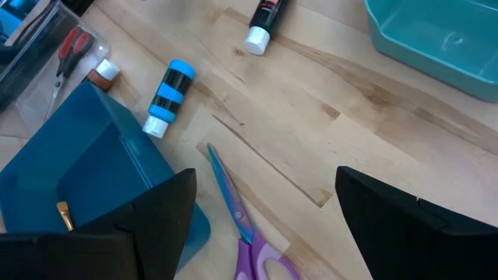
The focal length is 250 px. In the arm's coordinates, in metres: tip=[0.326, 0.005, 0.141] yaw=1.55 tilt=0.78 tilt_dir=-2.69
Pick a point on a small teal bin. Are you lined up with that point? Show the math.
Small teal bin: at (436, 34)
Spot straight below the gripper: (325, 202)
Gap right in the image ~ 0.120 m
Gap up in the image ~ 0.155 m
Image right, in the arm's axes = (cos(yaw), sin(yaw)) = (cos(1.55), sin(1.55)) = (0.021, 1.000)
Image up, in the arm's axes = (-sin(yaw), cos(yaw)) = (-1.000, 0.021)
Move = gap right * image right + gap up * image up = 0.120 * (0.021, 1.000) + 0.155 * (-1.000, 0.021) = (-0.152, 0.123) m
Goal = tip + move = (0.326, 0.005) + (-0.152, 0.123) = (0.174, 0.128) m
Length of the move = sqrt((-0.152)**2 + 0.123**2) = 0.196 m
Lined up (within 0.02 m)? 0.196 >= 0.02, so no
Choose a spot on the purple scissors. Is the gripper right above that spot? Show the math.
Purple scissors: at (257, 251)
Spot straight below the gripper: (325, 202)
Gap right in the image ~ -0.064 m
Gap up in the image ~ -0.044 m
Image right, in the arm's axes = (cos(yaw), sin(yaw)) = (cos(1.55), sin(1.55)) = (0.021, 1.000)
Image up, in the arm's axes = (-sin(yaw), cos(yaw)) = (-1.000, 0.021)
Move = gap right * image right + gap up * image up = -0.064 * (0.021, 1.000) + (-0.044) * (-1.000, 0.021) = (0.043, -0.065) m
Goal = tip + move = (0.326, 0.005) + (0.043, -0.065) = (0.369, -0.060) m
Length of the move = sqrt(0.043**2 + (-0.065)**2) = 0.078 m
Lined up (within 0.02 m)? 0.078 >= 0.02, so no
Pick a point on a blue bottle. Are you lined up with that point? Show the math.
Blue bottle: at (168, 98)
Spot straight below the gripper: (325, 202)
Gap right in the image ~ -0.170 m
Gap up in the image ~ 0.127 m
Image right, in the arm's axes = (cos(yaw), sin(yaw)) = (cos(1.55), sin(1.55)) = (0.021, 1.000)
Image up, in the arm's axes = (-sin(yaw), cos(yaw)) = (-1.000, 0.021)
Move = gap right * image right + gap up * image up = -0.170 * (0.021, 1.000) + 0.127 * (-1.000, 0.021) = (-0.131, -0.167) m
Goal = tip + move = (0.326, 0.005) + (-0.131, -0.167) = (0.195, -0.162) m
Length of the move = sqrt((-0.131)**2 + (-0.167)**2) = 0.212 m
Lined up (within 0.02 m)? 0.212 >= 0.02, so no
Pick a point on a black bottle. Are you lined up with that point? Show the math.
Black bottle: at (268, 12)
Spot straight below the gripper: (325, 202)
Gap right in the image ~ -0.038 m
Gap up in the image ~ 0.212 m
Image right, in the arm's axes = (cos(yaw), sin(yaw)) = (cos(1.55), sin(1.55)) = (0.021, 1.000)
Image up, in the arm's axes = (-sin(yaw), cos(yaw)) = (-1.000, 0.021)
Move = gap right * image right + gap up * image up = -0.038 * (0.021, 1.000) + 0.212 * (-1.000, 0.021) = (-0.213, -0.034) m
Goal = tip + move = (0.326, 0.005) + (-0.213, -0.034) = (0.113, -0.029) m
Length of the move = sqrt((-0.213)**2 + (-0.034)**2) = 0.216 m
Lined up (within 0.02 m)? 0.216 >= 0.02, so no
